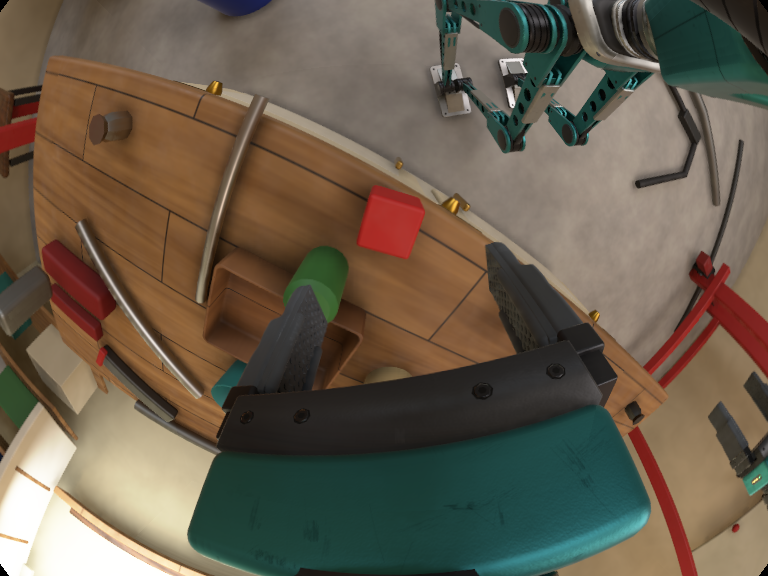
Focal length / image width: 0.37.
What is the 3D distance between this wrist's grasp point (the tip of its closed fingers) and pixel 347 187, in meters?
0.160

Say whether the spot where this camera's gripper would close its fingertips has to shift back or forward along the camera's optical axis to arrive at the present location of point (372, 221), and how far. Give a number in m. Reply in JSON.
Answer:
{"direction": "forward", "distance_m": 0.084}

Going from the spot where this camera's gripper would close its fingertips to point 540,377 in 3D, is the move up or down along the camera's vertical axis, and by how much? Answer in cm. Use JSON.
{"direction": "down", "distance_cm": 2.1}

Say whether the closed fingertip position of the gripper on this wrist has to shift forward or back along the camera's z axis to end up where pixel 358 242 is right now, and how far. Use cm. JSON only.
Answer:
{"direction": "forward", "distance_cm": 9.5}

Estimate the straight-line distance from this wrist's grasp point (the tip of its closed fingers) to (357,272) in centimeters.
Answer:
17.1

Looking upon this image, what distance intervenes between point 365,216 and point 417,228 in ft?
0.150

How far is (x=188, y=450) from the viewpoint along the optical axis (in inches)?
54.35

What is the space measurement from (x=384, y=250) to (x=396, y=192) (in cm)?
5.9

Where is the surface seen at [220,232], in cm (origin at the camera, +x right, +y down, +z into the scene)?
(-19.3, -6.6, 29.5)

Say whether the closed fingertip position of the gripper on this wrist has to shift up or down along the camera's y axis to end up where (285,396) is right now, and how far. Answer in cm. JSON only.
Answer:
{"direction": "down", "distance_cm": 3.0}

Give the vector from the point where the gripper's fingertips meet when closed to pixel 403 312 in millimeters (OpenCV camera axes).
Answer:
(15, 31, 192)

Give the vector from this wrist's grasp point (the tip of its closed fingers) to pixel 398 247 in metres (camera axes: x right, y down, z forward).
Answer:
(0.004, -0.035, 0.096)

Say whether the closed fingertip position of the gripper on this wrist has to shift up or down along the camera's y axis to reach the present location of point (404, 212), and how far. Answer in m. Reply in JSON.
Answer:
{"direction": "up", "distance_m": 0.062}

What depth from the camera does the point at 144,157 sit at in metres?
0.240

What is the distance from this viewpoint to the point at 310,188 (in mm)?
271

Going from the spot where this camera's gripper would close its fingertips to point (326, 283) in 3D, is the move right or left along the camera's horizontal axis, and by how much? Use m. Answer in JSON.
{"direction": "left", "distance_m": 0.059}

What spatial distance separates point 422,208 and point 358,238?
61 millimetres

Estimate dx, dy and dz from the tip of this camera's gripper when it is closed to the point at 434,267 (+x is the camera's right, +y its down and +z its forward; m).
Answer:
(0.047, -0.022, 0.160)

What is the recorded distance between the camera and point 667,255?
115.2 centimetres

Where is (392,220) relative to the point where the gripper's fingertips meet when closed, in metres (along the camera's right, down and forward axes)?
(-0.002, -0.056, 0.083)
